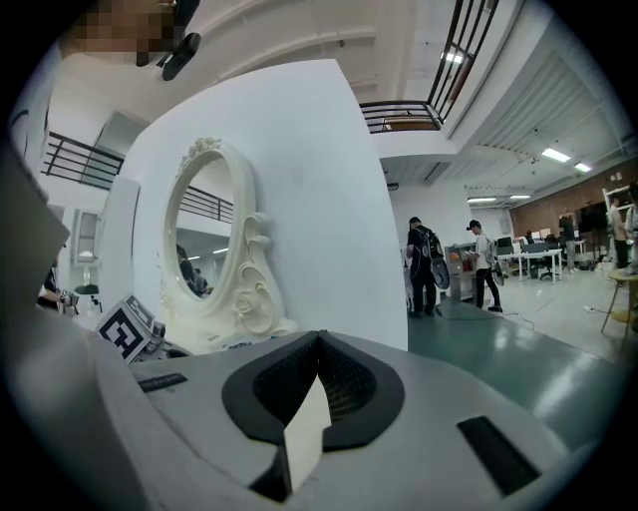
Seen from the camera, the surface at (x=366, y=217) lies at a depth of 0.369 meters.
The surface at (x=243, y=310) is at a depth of 0.346 meters.
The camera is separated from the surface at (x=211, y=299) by 0.388 meters.
